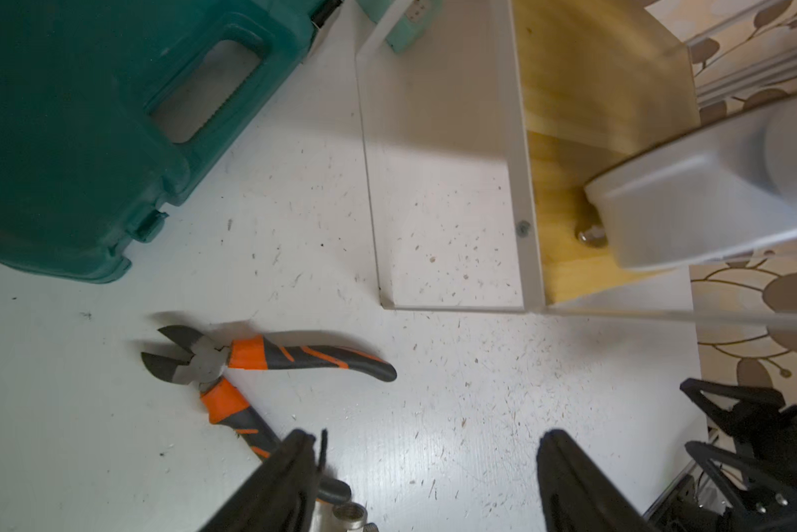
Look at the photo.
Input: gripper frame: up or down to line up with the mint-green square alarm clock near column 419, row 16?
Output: up
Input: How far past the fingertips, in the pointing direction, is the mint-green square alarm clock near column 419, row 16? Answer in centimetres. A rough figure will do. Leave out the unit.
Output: 30
